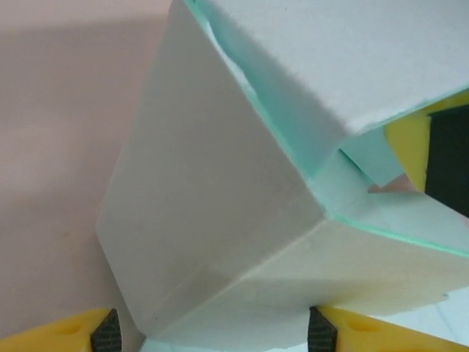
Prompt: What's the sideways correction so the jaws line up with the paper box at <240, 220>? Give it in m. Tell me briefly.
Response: I'd say 0.004 m right.

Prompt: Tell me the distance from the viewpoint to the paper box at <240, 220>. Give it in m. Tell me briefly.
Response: That's 0.072 m.

